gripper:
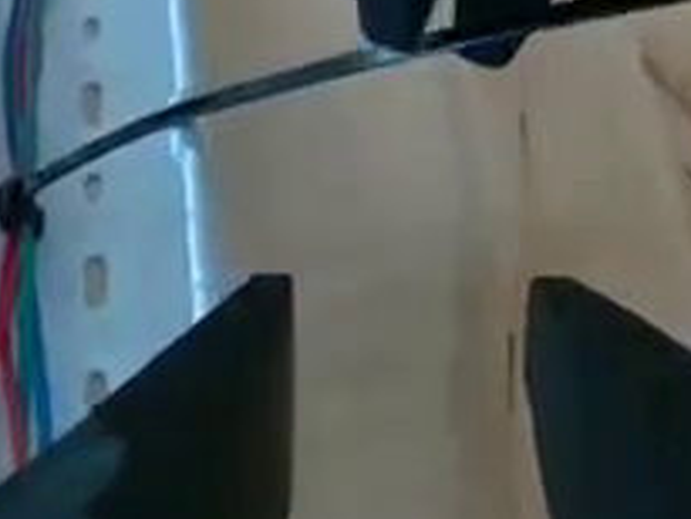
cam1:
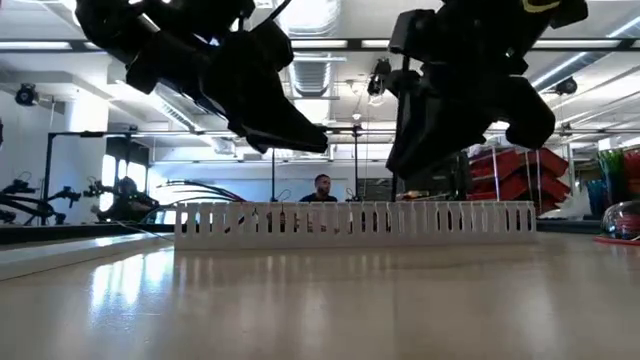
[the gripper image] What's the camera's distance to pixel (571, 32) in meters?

roughly 0.277 m

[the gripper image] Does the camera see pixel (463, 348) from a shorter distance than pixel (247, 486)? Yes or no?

no

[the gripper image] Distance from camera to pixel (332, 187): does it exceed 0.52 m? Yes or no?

no

